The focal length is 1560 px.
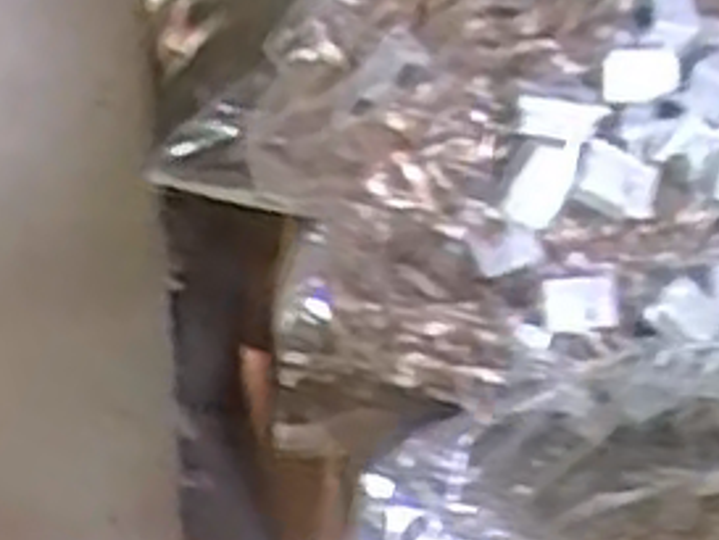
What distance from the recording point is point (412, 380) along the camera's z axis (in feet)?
1.753

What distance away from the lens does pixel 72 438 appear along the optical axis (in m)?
1.188

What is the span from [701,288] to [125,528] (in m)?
0.793

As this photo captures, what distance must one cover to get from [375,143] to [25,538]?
815 mm

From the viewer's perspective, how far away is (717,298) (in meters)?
0.538

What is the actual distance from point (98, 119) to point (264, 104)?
0.487 meters

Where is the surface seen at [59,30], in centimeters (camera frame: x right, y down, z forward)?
(-18.6, -14.8, 99.9)

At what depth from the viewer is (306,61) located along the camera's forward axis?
0.547m

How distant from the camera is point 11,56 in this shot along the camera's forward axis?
3.291ft

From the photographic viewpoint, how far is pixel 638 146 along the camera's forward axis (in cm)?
48.1

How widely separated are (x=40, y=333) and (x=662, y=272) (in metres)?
0.702

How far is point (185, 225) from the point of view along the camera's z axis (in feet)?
4.386

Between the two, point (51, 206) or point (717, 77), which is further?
point (51, 206)

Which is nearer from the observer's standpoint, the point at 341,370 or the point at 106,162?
the point at 341,370

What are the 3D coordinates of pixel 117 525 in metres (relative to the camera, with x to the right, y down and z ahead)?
(-0.189, 0.200, 1.229)

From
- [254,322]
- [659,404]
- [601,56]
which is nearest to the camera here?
[601,56]

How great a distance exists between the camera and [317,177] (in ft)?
1.712

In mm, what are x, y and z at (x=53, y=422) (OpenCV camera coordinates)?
(-228, 115, 1181)

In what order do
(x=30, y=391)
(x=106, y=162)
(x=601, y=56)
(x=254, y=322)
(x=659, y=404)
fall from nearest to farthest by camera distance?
(x=601, y=56) < (x=659, y=404) < (x=106, y=162) < (x=30, y=391) < (x=254, y=322)

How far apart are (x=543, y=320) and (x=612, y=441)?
54 mm

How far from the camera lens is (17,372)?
1157mm

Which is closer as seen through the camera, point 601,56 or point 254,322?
point 601,56

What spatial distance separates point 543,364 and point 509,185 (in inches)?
3.02
